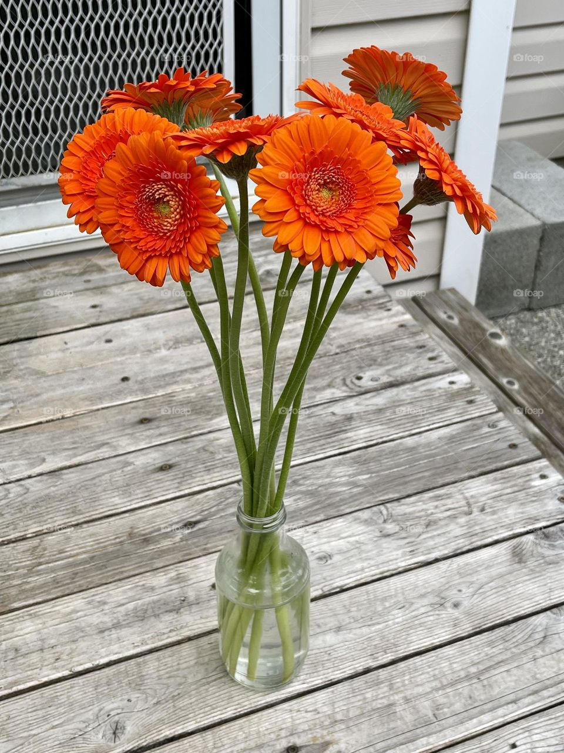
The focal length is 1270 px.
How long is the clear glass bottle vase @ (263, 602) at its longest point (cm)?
14.2 centimetres
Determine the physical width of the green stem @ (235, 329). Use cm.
0.7 centimetres
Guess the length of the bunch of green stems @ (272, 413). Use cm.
37.6 centimetres
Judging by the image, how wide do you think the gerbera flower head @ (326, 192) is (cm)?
9.8 centimetres
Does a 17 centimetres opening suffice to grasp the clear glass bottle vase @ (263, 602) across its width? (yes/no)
yes
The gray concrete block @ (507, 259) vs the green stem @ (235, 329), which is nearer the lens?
the green stem
